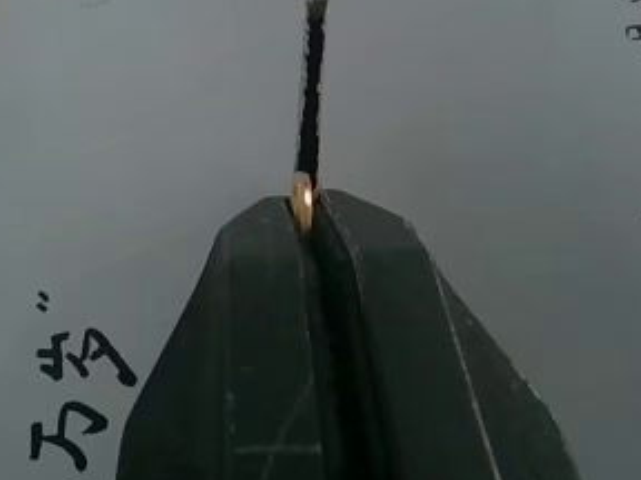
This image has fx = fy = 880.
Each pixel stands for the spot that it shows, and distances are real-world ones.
**I'd like to know the distance between the point at (537,90) and the point at (497,403).**
~0.070 metres

**How far is the point at (492,212) from me, looking through this camera?**
~0.118 metres

**Which is at less depth: the point at (341,116) or the point at (497,403)?**
The point at (497,403)

**In this photo, does the point at (27,283) lie less than 0.05 metres from the point the shot was taken from?**
No

**At what distance from the camera does the point at (515,176) appear?**
~0.120 metres

**If I'm looking through this camera, how far away is the point at (263,390)?**
~0.066 metres

